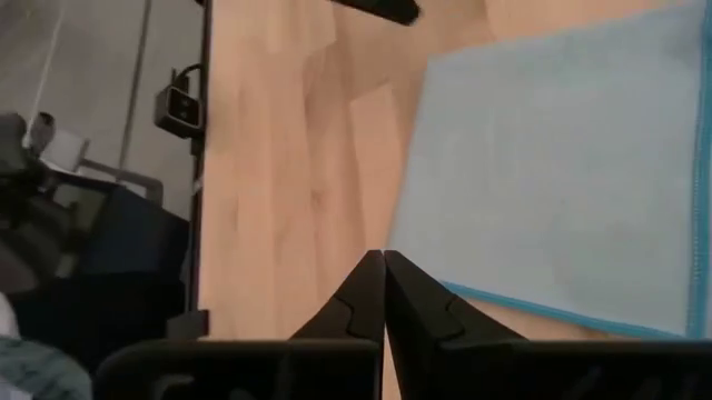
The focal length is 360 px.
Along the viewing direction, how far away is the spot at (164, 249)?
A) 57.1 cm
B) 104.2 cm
B)
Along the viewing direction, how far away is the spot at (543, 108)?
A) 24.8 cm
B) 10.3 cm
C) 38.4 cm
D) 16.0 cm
A)
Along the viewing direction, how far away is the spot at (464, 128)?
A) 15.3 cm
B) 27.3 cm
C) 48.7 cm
B)
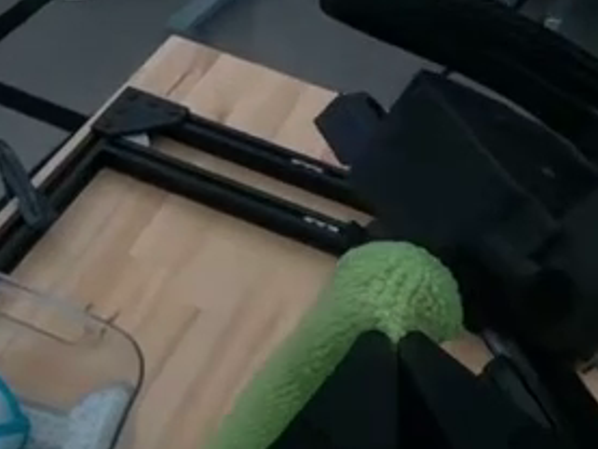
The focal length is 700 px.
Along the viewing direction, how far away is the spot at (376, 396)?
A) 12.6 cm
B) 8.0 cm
B)
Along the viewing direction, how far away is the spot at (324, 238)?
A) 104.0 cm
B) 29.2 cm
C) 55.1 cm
C)
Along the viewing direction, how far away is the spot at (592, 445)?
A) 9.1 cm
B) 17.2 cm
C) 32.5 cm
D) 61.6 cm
B)
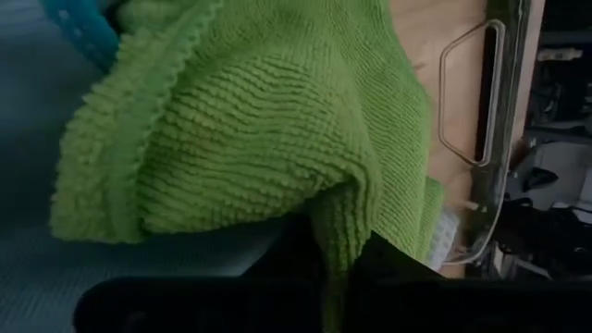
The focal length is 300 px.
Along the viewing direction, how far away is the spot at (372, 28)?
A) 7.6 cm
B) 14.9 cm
B)
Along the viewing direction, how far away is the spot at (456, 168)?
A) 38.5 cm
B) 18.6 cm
A)
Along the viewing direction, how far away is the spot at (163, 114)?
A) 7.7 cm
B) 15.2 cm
A)
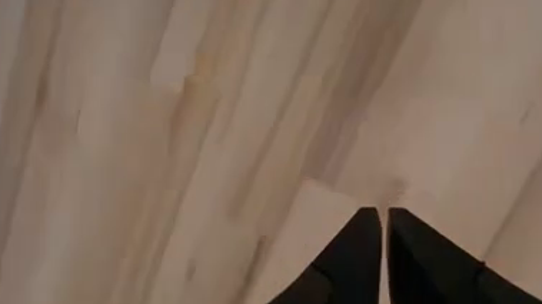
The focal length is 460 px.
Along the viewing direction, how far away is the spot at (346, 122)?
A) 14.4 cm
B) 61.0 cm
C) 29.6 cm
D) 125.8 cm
C)
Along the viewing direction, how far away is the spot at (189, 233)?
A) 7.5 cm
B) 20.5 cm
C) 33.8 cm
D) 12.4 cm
C)
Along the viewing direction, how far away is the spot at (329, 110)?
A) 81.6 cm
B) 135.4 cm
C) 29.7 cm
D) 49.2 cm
C)
